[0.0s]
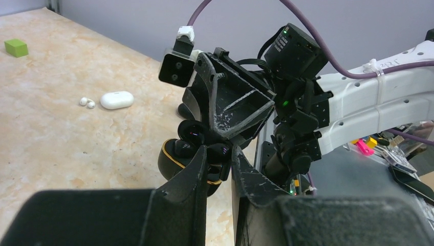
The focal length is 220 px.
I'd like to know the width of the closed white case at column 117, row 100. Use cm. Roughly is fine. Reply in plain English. Close to 4 cm.
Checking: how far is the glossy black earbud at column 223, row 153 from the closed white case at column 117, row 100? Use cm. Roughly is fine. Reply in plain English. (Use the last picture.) It comes to 38 cm.
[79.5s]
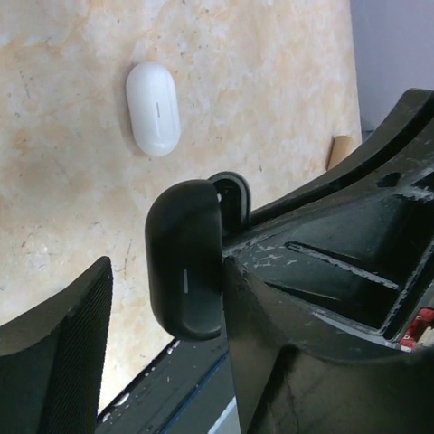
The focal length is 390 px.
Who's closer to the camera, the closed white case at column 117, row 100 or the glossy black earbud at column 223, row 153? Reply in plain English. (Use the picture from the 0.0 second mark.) The glossy black earbud is closest.
